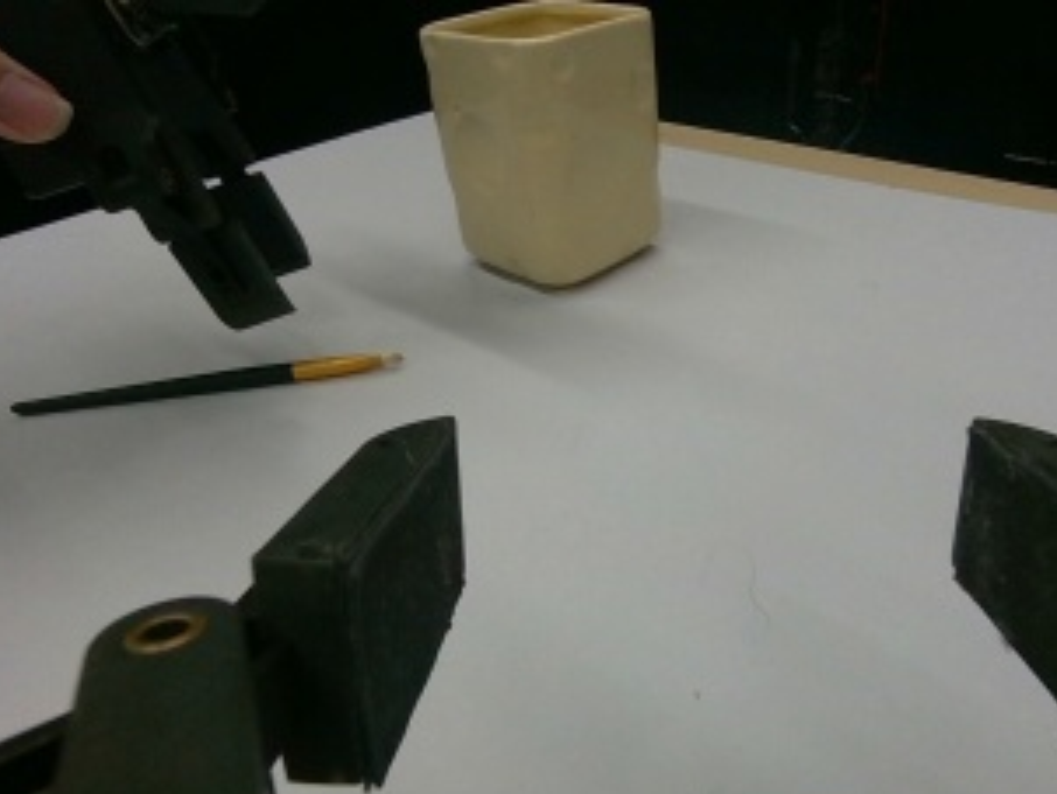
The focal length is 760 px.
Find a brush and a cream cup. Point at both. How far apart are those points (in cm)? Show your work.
Brush: at (197, 383), depth ≈ 29.7 cm
Cream cup: at (547, 141), depth ≈ 30.6 cm
Offset in the image plane ≈ 16.8 cm
Depth offset = 30.6 - 29.7 = 0.9 cm
Distance = sqrt(offset in the image plane^2 + depth offset^2) = sqrt(16.8^2 + 0.9^2) = 16.8 cm
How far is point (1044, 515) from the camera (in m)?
0.083
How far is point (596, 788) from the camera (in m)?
0.161
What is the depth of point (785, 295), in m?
0.337
